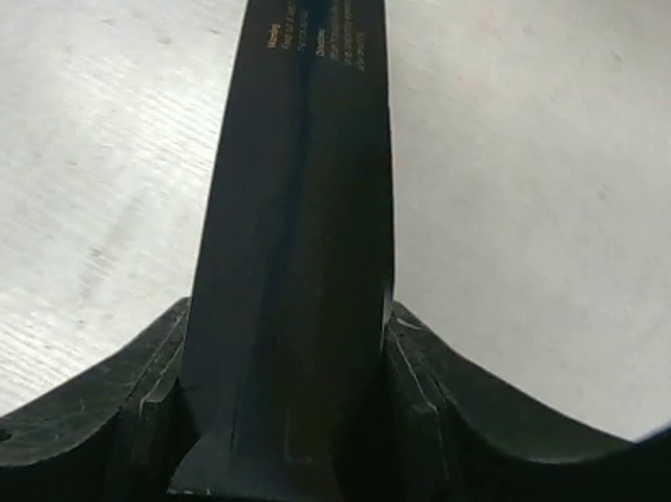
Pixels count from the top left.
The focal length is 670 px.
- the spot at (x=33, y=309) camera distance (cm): 25.0
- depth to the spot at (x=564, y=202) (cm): 26.6
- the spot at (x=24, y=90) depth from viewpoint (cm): 25.6
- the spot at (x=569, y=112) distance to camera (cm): 26.9
